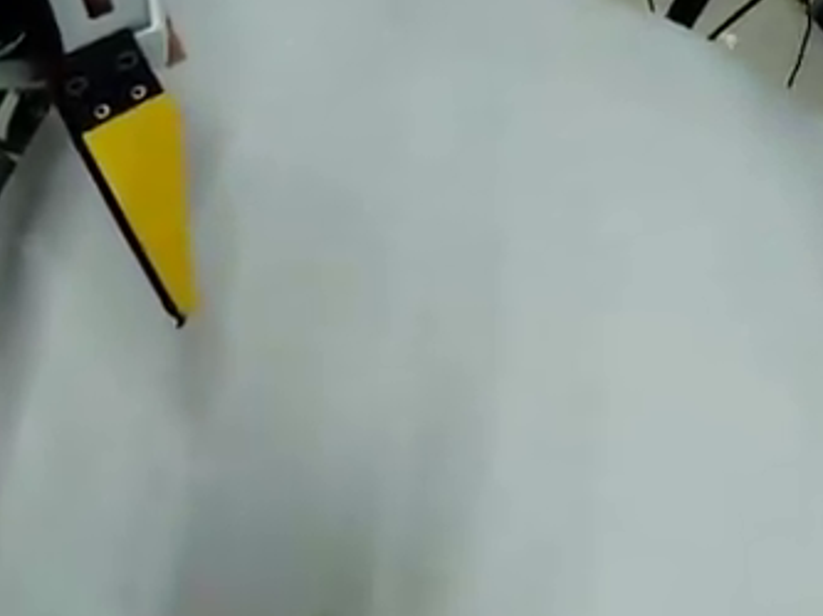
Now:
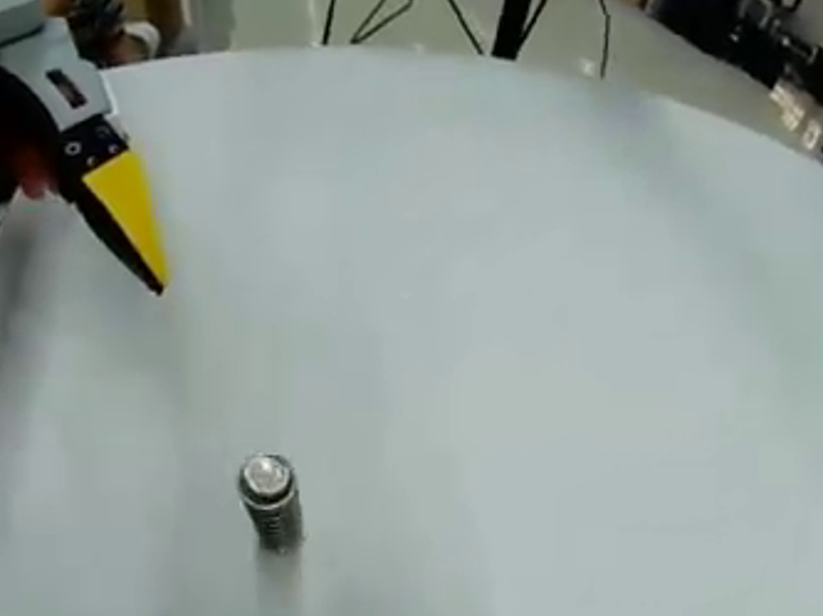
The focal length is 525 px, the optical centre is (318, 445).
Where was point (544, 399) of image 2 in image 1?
[680, 554]
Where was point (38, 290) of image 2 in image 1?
[69, 231]
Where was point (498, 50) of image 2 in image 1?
[673, 13]
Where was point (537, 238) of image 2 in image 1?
[727, 312]
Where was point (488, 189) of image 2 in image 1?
[683, 219]
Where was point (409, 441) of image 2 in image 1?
[514, 586]
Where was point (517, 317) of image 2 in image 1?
[684, 429]
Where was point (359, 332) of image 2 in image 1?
[492, 408]
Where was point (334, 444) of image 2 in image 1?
[423, 571]
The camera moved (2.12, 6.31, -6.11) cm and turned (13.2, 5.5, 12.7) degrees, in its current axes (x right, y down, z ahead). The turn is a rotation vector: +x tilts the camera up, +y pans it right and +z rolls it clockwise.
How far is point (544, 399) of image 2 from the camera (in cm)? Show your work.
In image 1: (680, 554)
Lens distortion: too large to triangulate
Depth by eye ≈ 20.7 cm
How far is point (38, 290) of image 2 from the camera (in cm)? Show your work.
In image 1: (69, 231)
Lens distortion: too large to triangulate
Depth by eye ≈ 23.7 cm
